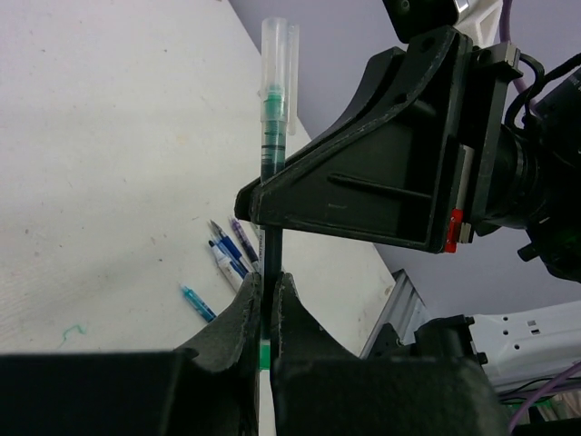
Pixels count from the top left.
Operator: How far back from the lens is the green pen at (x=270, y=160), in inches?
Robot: 5.4 inches
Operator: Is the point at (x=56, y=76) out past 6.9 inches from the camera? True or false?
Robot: true
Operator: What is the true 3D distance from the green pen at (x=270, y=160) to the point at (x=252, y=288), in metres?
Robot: 0.050 metres
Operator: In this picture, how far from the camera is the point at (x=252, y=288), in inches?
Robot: 4.7 inches
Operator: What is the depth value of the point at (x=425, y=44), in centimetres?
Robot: 16.4 centimetres
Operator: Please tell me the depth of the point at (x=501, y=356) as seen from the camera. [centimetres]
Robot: 40.3 centimetres
